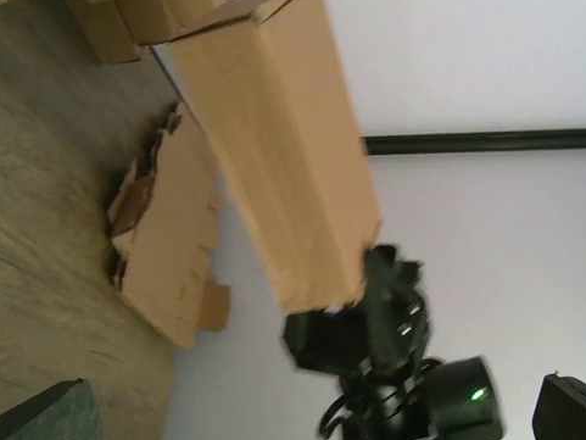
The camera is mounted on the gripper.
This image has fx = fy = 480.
### How far into the scene is the surface at (151, 268), counting from the camera (centimetres)? Leave out the unit.
71.4

### Find the distance between the surface at (85, 422) and the surface at (31, 24). In centimetres, please. Leave out the unit.
53.1

### Please report the distance between the lens and the surface at (428, 323). In centimetres, please. Leave out the unit.
36.7

### Which object has the greater depth, the surface at (31, 24) or the surface at (182, 424)?
surface at (182, 424)

### The surface at (180, 294) farther than the surface at (160, 23) by (centimetres)? Leave out the unit.
22.1

### Looking at this photo, what's the depth of the surface at (85, 422) (centimetres)? Leave out the unit.
9.2

### Based on this photo, what's the distance between the surface at (428, 323) and the surface at (160, 23) (centimetres)? Leave out the unit.
47.1

